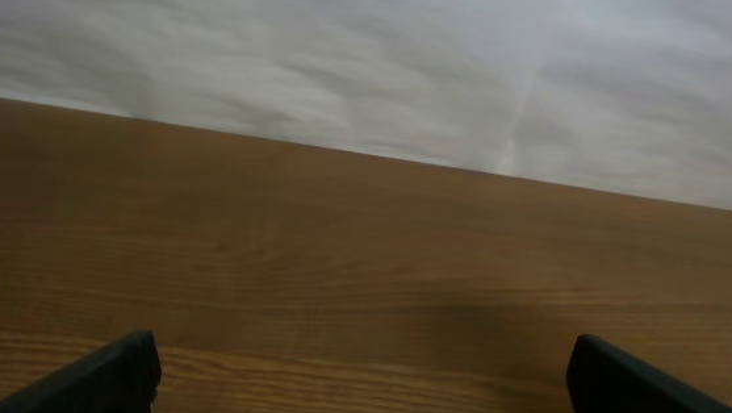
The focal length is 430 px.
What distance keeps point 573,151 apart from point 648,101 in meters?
0.120

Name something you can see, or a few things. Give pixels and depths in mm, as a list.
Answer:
- pale wall (342, 44): 571 mm

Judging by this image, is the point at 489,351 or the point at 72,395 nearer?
the point at 72,395

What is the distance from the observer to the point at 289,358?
0.305 m

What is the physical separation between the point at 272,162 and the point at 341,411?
36.2 centimetres

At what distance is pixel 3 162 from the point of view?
0.452 m

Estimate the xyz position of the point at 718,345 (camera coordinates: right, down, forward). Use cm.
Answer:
(33.4, 13.2, 40.6)

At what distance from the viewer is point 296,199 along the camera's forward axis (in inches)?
19.46

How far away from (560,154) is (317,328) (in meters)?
0.497

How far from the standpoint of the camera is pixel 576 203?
627mm

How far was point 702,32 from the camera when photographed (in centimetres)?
57.2

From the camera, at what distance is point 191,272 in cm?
36.2

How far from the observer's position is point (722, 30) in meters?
0.572

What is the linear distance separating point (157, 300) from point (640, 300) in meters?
0.465

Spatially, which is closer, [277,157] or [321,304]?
[321,304]

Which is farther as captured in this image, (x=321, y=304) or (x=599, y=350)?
(x=321, y=304)

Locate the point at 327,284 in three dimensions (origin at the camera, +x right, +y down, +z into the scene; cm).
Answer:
(-3.4, 7.0, 38.0)

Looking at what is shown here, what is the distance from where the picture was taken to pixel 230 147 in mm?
580
